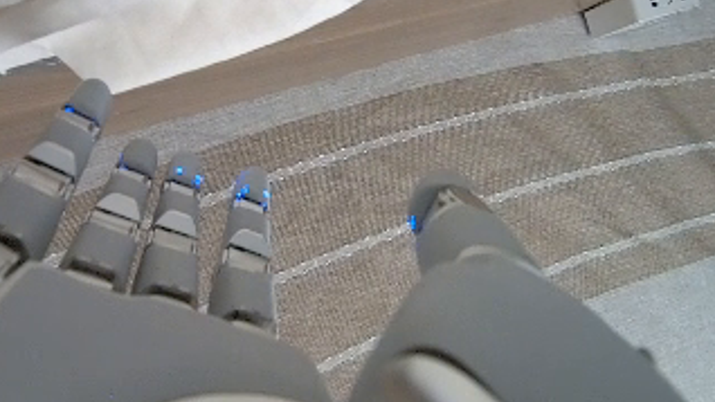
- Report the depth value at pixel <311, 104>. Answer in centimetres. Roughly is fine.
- Around 63 centimetres.
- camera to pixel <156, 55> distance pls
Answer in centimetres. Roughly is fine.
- 22 centimetres.
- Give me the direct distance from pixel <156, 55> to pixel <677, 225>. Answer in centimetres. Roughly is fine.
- approx 89 centimetres
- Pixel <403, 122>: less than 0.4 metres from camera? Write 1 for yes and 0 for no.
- 0
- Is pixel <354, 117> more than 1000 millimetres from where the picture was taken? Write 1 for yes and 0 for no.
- 0
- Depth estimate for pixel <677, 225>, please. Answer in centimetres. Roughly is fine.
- Depth: 91 centimetres.
